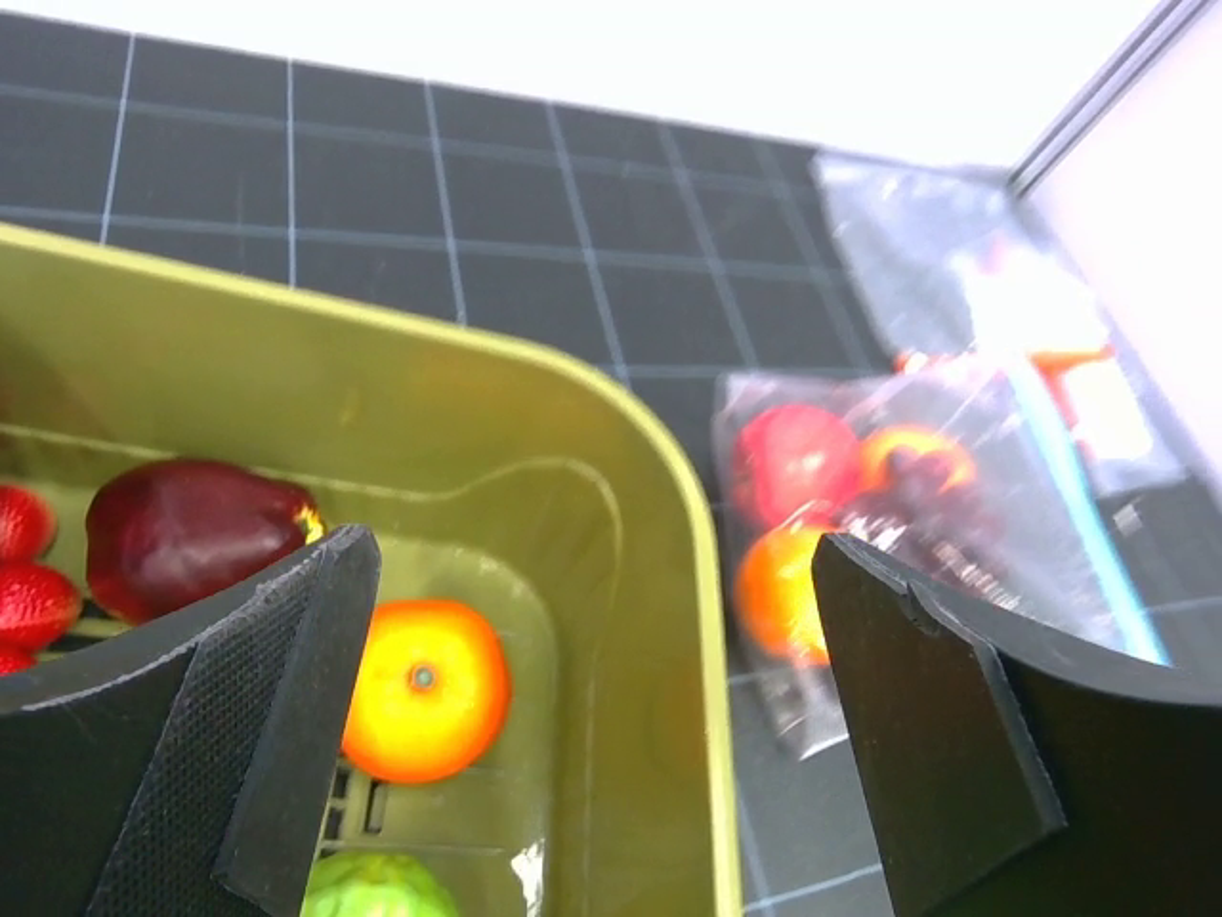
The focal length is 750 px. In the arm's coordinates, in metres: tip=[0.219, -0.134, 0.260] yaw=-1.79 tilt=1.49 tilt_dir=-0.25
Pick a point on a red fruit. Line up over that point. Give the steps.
Red fruit: at (41, 600)
Going straight down, the gripper lands at: (455, 761)
Gap right in the picture ≈ -0.162 m
Gap up in the picture ≈ 0.049 m
Picture right, in the arm's axes = (cos(yaw), sin(yaw)) = (cos(-1.79), sin(-1.79)) = (-0.217, -0.976)
Picture up, in the arm's axes = (-sin(yaw), cos(yaw)) = (0.976, -0.217)
Move = gap right × picture right + gap up × picture up = -0.162 × (-0.217, -0.976) + 0.049 × (0.976, -0.217) = (0.083, 0.147) m
New position = tip + move = (0.219, -0.134) + (0.083, 0.147) = (0.302, 0.013) m
Distance to move = √(0.083² + 0.147²) = 0.169 m
Lined up before moving (within 0.02 m)? 0.169 ≥ 0.02, so no
